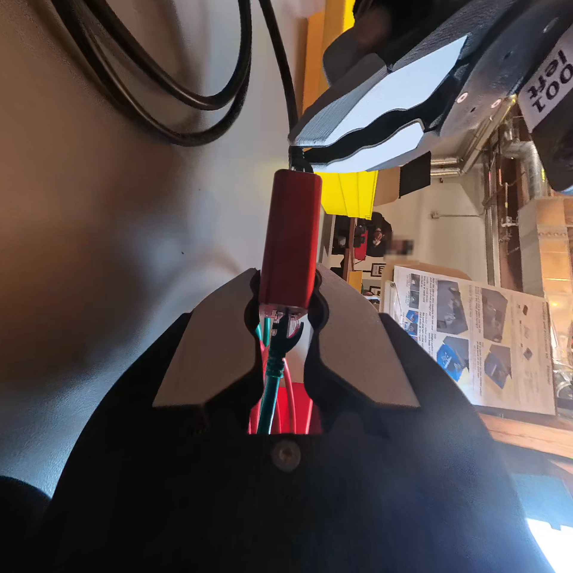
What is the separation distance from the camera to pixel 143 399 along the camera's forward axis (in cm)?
6.4

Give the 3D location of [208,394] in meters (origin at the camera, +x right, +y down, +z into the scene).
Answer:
(-0.021, 0.029, 0.065)

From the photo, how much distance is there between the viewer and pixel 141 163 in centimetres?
10.2

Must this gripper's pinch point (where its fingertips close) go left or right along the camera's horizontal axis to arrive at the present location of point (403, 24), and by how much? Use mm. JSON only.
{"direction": "right", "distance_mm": 58}

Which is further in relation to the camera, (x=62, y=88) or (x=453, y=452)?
(x=62, y=88)

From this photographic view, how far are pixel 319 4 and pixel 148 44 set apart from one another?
1.438 ft

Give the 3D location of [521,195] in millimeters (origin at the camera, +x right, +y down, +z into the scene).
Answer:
(3243, -1264, 3322)

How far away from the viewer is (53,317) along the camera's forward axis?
0.252 ft

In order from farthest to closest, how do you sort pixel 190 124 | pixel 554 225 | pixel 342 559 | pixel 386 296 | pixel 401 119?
pixel 554 225 > pixel 386 296 > pixel 401 119 > pixel 190 124 > pixel 342 559

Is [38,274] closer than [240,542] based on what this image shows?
No

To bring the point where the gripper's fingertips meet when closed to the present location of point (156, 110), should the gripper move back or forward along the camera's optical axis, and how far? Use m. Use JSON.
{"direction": "back", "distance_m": 0.037}

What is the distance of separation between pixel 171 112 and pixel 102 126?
0.04 metres

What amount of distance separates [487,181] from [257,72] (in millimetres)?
5618

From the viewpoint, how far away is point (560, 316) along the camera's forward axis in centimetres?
248.7

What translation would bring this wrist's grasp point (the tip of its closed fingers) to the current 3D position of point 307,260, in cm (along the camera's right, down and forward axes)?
(0.9, -0.3, -4.3)

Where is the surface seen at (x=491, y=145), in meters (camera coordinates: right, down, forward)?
(3.652, -2.523, 4.291)

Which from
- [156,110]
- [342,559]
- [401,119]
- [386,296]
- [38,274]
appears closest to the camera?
[342,559]

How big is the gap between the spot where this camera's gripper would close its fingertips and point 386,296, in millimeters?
465

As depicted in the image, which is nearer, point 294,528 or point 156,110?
point 294,528

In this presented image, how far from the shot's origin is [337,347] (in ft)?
0.26

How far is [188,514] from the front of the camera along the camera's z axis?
42mm

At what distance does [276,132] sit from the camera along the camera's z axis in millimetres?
245

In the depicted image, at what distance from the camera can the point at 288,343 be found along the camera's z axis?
11.0cm

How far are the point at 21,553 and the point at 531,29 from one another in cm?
27.7

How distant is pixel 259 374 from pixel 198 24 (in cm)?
17.9

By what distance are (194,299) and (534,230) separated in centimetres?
393.7

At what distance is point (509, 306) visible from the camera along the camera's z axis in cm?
59.7
